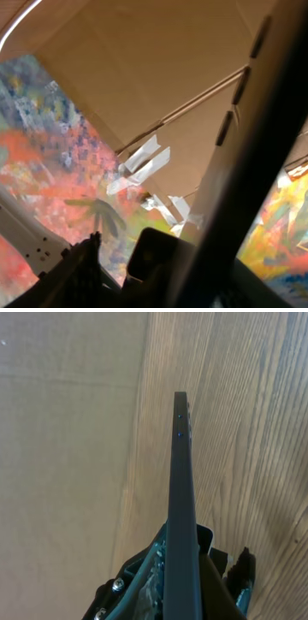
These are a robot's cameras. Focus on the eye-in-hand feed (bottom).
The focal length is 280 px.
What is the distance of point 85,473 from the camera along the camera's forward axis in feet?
1.916

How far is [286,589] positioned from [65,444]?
0.430 metres

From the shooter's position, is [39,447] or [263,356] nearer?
[263,356]

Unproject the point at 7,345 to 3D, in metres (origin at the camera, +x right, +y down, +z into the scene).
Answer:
(-0.203, -0.168, 0.414)

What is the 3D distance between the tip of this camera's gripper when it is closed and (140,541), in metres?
0.551

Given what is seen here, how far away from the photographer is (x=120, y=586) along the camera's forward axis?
160 millimetres

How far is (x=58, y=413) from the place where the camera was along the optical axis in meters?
0.496

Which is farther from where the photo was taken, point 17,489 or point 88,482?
point 88,482

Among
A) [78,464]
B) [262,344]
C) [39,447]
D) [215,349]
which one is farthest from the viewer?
[78,464]

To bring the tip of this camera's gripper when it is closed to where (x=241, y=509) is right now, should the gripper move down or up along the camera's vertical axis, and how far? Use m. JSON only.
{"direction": "down", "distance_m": 0.027}

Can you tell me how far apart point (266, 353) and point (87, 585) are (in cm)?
69.0

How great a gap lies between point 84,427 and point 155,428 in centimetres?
13.0

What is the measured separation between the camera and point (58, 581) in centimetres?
68.5

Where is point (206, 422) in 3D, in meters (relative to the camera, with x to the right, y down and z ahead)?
(0.081, -0.066, 0.416)

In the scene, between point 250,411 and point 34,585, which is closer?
point 250,411

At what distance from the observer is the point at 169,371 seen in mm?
469

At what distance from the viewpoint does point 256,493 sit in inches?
14.13

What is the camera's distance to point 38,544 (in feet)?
1.979

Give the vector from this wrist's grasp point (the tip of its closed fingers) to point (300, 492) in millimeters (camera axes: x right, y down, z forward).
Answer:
(160, -3, 213)

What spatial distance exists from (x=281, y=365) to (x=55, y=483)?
44.4 centimetres

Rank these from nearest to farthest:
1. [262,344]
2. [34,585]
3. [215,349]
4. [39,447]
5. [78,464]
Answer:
1. [262,344]
2. [215,349]
3. [39,447]
4. [78,464]
5. [34,585]

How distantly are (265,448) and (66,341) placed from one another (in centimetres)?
34.2

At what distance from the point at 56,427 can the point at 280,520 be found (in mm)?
393

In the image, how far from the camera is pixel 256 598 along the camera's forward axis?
1.255ft

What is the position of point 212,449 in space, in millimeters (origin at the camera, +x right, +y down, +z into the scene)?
(90, -25, 413)

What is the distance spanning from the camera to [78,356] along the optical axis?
1.532ft

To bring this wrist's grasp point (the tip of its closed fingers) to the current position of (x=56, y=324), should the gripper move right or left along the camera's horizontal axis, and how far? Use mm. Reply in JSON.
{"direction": "left", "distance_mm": 155}
